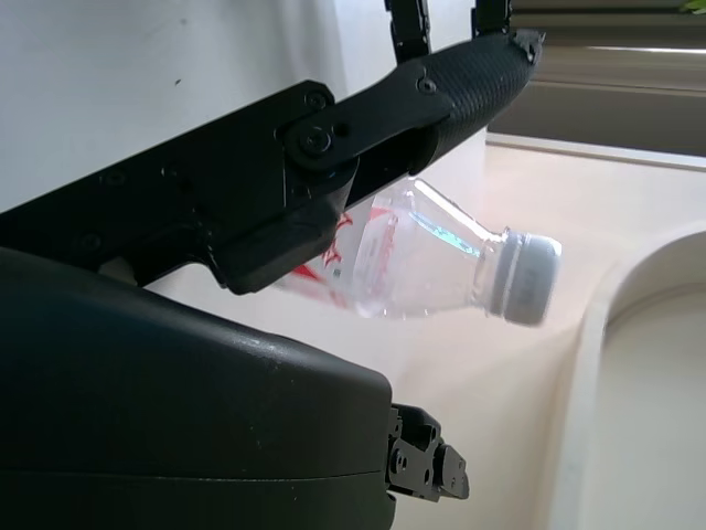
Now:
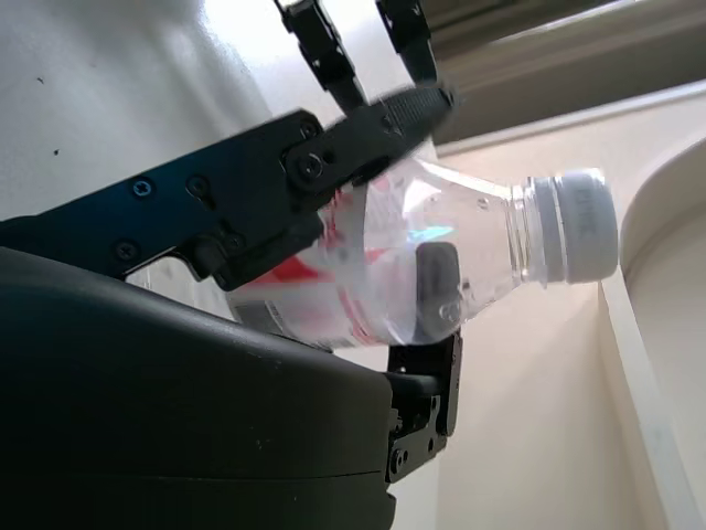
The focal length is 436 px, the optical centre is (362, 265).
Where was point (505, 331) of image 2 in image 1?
[483, 329]
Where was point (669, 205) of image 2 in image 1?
[678, 272]
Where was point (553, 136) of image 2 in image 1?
[602, 166]
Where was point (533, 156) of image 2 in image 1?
[576, 178]
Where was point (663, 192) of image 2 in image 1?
[678, 259]
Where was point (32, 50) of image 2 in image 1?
out of view
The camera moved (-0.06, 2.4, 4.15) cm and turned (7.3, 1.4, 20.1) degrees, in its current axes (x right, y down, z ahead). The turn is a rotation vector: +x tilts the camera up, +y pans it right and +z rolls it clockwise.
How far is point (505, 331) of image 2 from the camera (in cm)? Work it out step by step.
In image 1: (483, 329)
Lens distortion: small
Without the rotation = (483, 329) rotated by (-7.3, -1.4, -20.1) degrees = (499, 340)
Disparity in y = 340 - 331 = 9 px, too small to triangulate
Estimated depth ≈ 86.7 cm
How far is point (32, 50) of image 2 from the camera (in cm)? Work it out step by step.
In image 1: out of view, so can't triangulate
Estimated depth ≈ 14.8 cm
